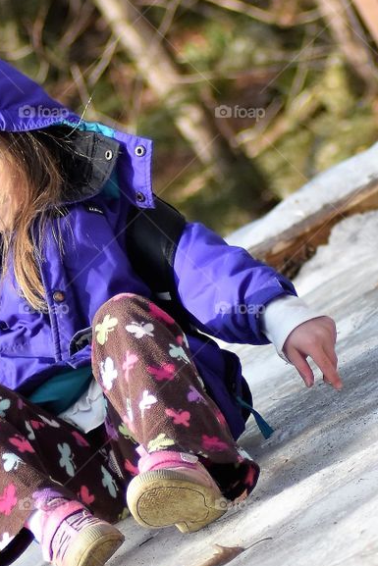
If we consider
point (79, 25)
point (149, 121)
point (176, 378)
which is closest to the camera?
point (176, 378)

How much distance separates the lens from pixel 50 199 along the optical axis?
3.02m

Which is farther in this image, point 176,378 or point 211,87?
point 211,87

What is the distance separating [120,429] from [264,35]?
434 inches

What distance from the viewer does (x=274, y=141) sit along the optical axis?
1277 centimetres

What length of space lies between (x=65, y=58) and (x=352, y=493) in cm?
1162

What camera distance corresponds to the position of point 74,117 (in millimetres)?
3135

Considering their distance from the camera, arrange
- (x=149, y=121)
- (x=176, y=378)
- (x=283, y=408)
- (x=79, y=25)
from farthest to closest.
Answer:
(x=79, y=25)
(x=149, y=121)
(x=283, y=408)
(x=176, y=378)

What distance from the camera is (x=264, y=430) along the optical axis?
3.16 m

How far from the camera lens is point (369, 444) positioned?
8.71 feet

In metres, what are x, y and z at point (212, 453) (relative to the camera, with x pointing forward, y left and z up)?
(2.67, -0.05, -0.36)

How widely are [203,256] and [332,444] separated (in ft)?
1.70

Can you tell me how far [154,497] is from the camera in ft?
8.35

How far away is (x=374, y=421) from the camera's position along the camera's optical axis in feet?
9.18

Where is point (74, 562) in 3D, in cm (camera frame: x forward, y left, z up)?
(258, 23, -56)

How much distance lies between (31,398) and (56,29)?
12749mm

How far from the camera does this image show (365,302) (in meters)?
4.22

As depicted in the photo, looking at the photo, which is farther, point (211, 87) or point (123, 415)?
point (211, 87)

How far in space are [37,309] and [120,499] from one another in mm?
501

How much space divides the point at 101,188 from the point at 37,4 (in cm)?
1196

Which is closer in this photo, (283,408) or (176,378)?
(176,378)

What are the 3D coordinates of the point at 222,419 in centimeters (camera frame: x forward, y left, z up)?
(281, -7, -30)

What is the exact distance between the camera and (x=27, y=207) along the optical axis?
3.03 metres
